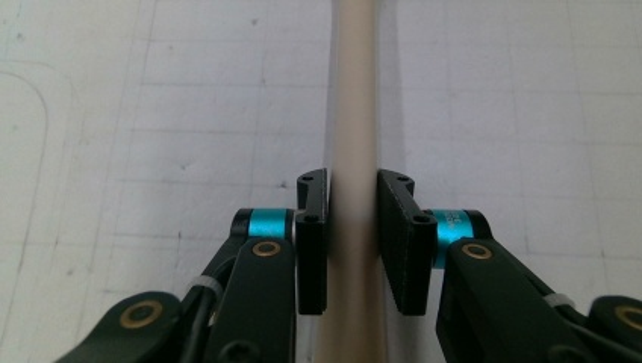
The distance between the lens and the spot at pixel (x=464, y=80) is 12.4 cm.
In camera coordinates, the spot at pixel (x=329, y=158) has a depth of 11.8 cm.
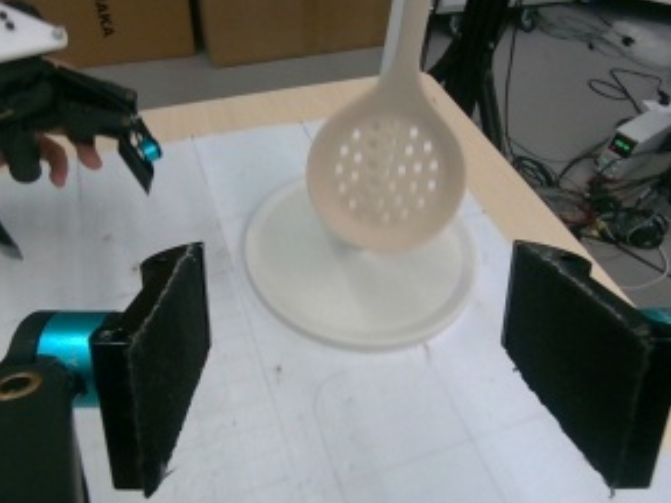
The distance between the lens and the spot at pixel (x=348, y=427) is 35.7 cm.
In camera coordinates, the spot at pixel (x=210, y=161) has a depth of 53.7 cm.
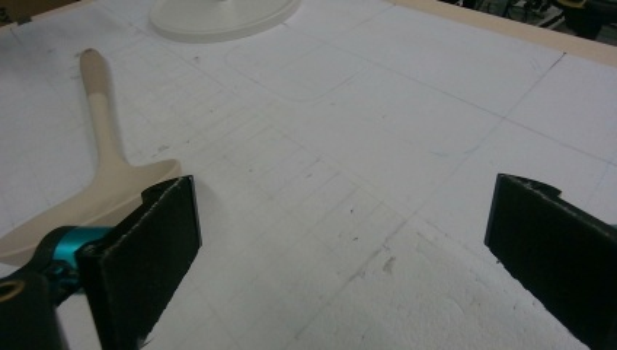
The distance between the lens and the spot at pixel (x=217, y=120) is 27.6 cm.
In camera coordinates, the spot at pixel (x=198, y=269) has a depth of 18.4 cm.
